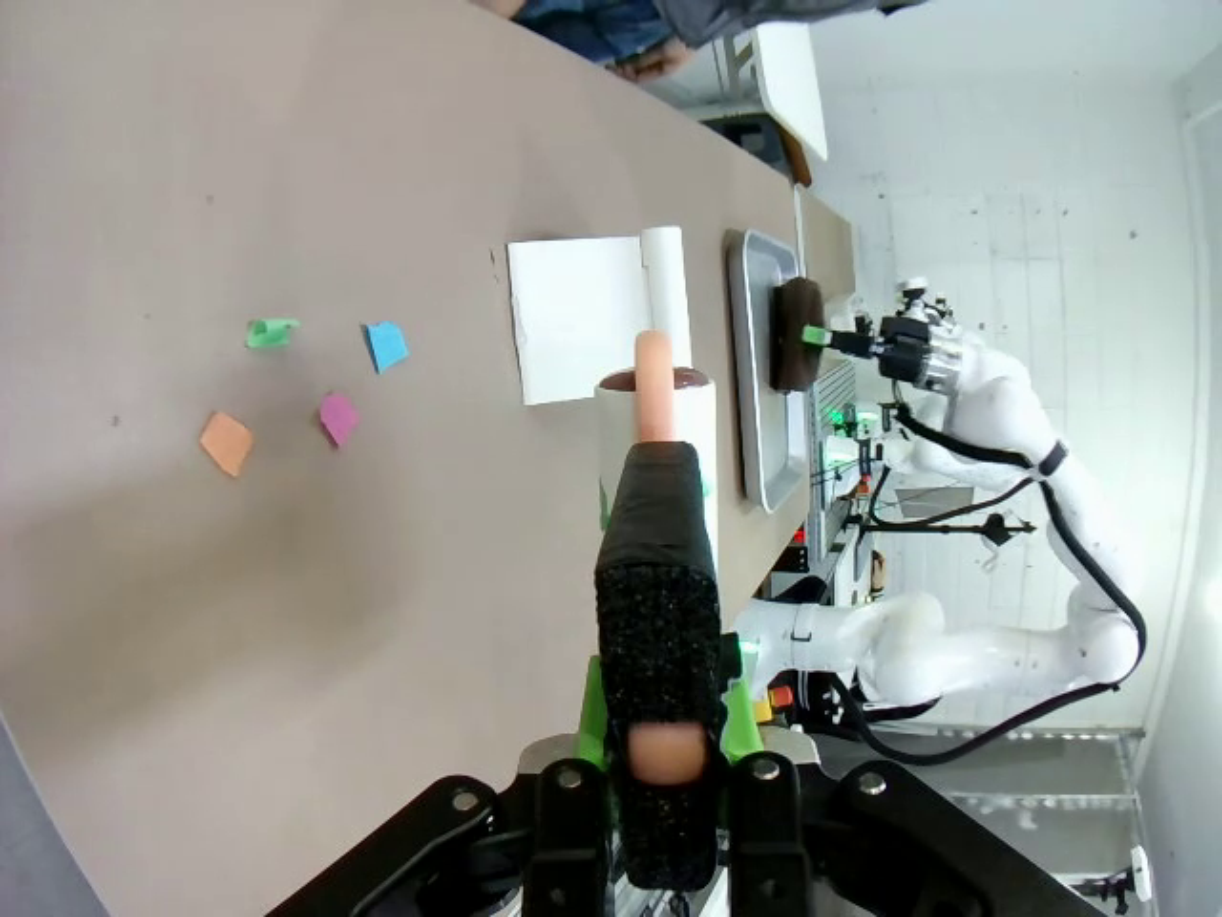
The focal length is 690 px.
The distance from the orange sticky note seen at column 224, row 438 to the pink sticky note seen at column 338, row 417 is 0.062 m.
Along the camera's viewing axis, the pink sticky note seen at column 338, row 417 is 0.300 m out.
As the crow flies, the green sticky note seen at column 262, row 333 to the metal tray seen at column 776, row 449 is 0.817 m.
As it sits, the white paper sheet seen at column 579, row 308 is 0.086 m tall.
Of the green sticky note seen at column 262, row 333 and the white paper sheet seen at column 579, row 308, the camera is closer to the green sticky note.
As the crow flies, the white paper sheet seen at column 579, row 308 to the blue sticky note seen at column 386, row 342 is 0.142 m.
